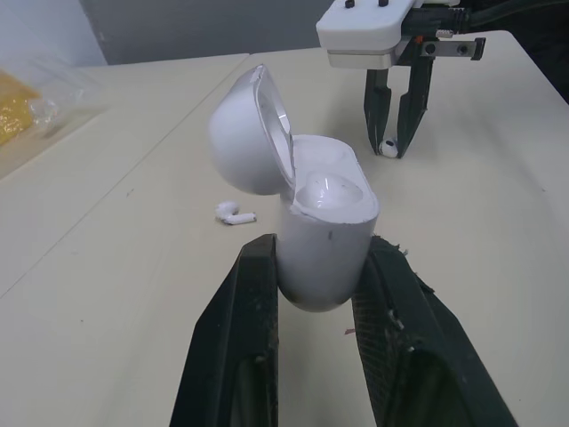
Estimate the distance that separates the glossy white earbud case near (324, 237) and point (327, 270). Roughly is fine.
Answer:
9 millimetres
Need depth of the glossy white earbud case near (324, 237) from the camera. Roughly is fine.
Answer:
68 millimetres
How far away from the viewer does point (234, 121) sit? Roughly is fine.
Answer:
64 millimetres
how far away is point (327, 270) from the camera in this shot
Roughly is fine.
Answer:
73 millimetres
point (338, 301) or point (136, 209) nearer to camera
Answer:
point (338, 301)
